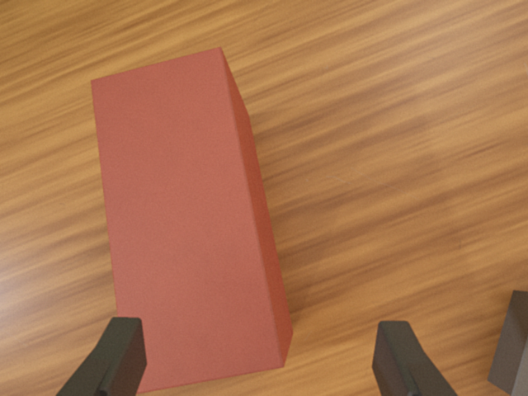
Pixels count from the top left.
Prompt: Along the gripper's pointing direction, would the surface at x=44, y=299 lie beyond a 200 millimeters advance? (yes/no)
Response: no

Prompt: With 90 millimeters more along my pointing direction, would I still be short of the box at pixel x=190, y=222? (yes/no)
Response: no

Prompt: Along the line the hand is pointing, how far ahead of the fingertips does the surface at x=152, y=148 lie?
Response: around 69 millimeters

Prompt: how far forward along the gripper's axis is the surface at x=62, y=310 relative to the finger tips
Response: around 104 millimeters

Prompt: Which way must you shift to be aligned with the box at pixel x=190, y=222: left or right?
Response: left

